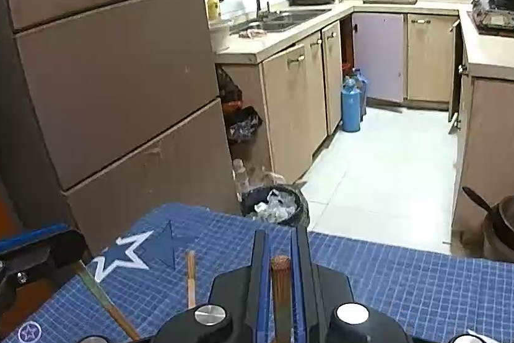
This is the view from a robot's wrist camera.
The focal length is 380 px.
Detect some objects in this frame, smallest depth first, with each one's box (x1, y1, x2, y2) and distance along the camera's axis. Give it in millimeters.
- black trash bin: [241, 185, 310, 226], 1475 mm
- white plastic bag: [255, 190, 297, 224], 1528 mm
- blue thermos bottle: [341, 78, 362, 133], 2526 mm

